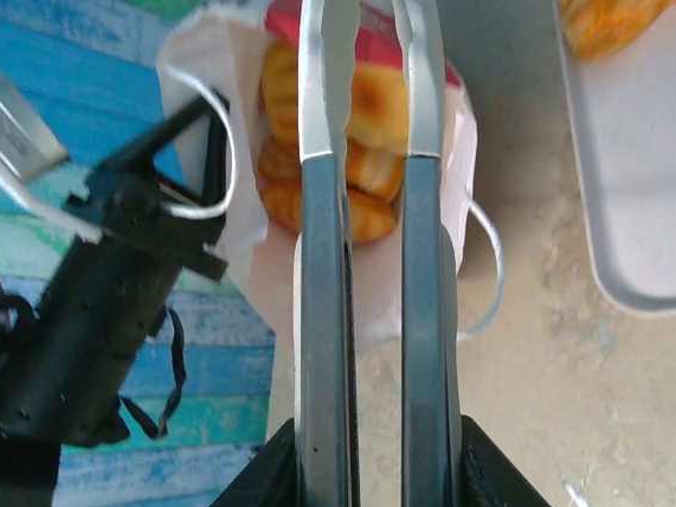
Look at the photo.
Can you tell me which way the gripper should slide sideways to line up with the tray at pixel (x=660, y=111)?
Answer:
right
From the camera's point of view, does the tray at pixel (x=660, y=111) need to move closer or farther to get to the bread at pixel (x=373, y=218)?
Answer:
farther
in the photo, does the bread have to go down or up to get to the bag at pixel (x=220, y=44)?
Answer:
up
